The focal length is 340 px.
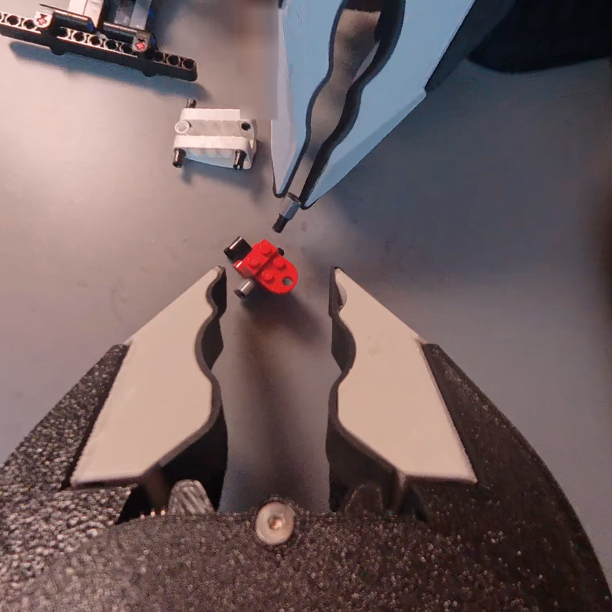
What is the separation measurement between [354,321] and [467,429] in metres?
0.04

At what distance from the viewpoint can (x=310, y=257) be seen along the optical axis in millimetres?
178

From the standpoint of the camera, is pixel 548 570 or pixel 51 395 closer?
pixel 548 570

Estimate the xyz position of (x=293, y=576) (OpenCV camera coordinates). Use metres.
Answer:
(-0.002, 0.037, 0.046)

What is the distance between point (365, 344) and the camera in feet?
0.32

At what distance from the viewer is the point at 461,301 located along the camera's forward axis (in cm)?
18.9

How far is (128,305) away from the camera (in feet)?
0.51

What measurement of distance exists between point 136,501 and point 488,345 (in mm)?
181

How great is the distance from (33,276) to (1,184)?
0.165ft

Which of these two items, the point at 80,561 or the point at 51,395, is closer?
the point at 80,561

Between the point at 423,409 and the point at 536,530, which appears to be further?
the point at 423,409

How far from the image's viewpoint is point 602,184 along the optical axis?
22.9 centimetres

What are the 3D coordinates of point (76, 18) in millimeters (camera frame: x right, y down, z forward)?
(-117, -145, 166)

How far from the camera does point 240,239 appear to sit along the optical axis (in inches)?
6.36

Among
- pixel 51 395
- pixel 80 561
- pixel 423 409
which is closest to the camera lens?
pixel 80 561

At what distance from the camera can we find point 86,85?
0.577 ft

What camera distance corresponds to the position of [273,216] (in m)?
0.18

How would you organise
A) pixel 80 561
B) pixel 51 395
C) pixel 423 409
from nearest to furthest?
pixel 80 561 < pixel 423 409 < pixel 51 395

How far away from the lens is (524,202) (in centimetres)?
21.4

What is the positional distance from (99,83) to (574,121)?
29.5cm

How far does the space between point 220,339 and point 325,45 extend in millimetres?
111

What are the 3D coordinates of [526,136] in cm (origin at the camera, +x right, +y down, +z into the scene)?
(13.9, -10.8, 22.7)

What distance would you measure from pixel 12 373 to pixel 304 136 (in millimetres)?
158
